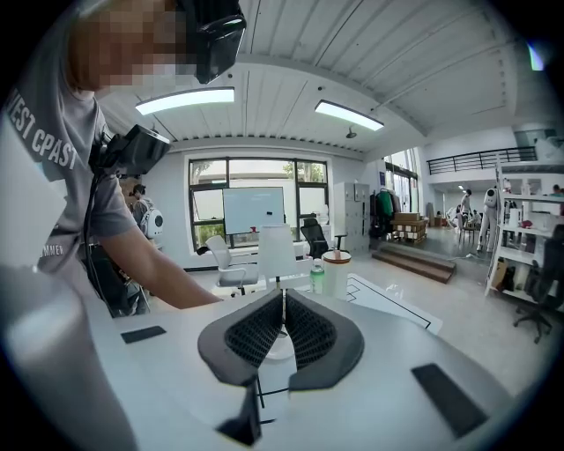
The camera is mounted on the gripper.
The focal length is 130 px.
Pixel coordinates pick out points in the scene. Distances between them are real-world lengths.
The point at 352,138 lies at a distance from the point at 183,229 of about 15 feet.
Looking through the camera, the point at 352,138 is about 9 feet away.
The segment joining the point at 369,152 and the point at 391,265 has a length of 10 feet.
